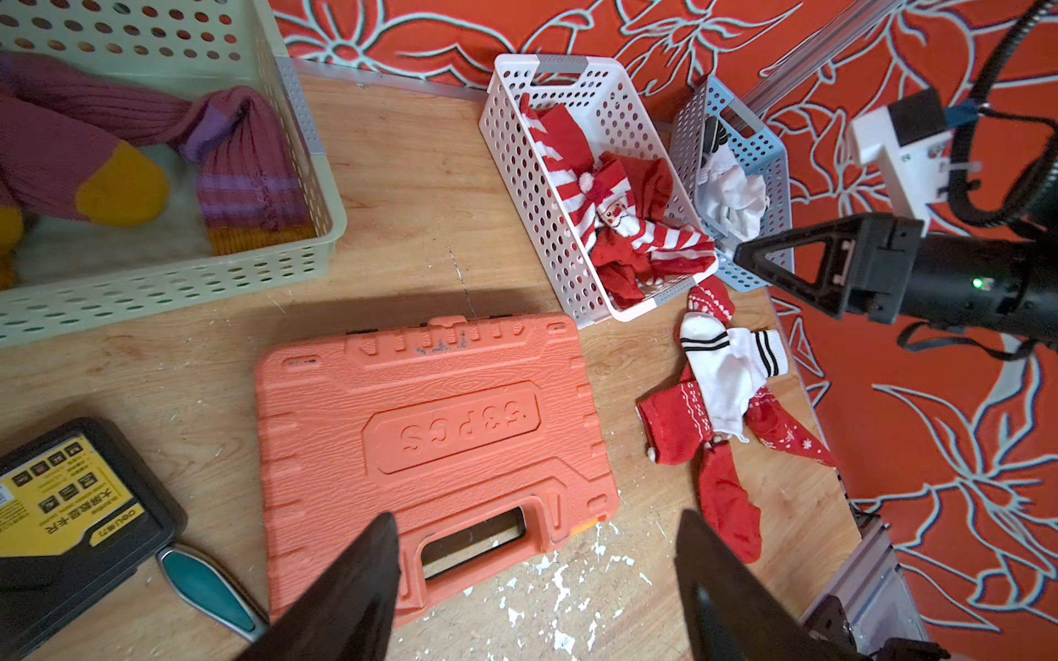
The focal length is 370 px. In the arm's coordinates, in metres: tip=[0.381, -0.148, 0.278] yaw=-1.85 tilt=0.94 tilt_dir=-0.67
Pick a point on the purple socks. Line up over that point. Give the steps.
Purple socks: pixel (241, 149)
Where the gripper would land: (402, 496)
Error right in the image ≈ -0.147 m
Error up in the image ≈ 0.230 m
Image right, in the arm's axes = (cos(yaw), sin(yaw)) = (cos(-1.85), sin(-1.85)) = (-0.276, -0.961)
Image up, in the arm's axes = (-sin(yaw), cos(yaw)) = (0.961, -0.276)
Move = error right × image right + error up × image up = -0.147 × (-0.276, -0.961) + 0.230 × (0.961, -0.276) = (0.262, 0.078) m
New position = tip + move = (0.381, -0.148) + (0.262, 0.078) = (0.643, -0.070) m
Length of the move = √(0.262² + 0.078²) = 0.273 m
Lined up to begin with (within 0.02 m)? 0.273 ≥ 0.02, so no
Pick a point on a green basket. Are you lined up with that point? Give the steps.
Green basket: pixel (171, 280)
Where the gripper would land: (402, 496)
Error right in the image ≈ -0.156 m
Error up in the image ≈ 0.120 m
Image right, in the arm's axes = (cos(yaw), sin(yaw)) = (cos(-1.85), sin(-1.85)) = (-0.276, -0.961)
Image up, in the arm's axes = (-sin(yaw), cos(yaw)) = (0.961, -0.276)
Move = error right × image right + error up × image up = -0.156 × (-0.276, -0.961) + 0.120 × (0.961, -0.276) = (0.158, 0.117) m
New position = tip + move = (0.381, -0.148) + (0.158, 0.117) = (0.539, -0.031) m
Length of the move = √(0.158² + 0.117²) = 0.197 m
Lined up (within 0.02 m)? 0.197 ≥ 0.02, so no
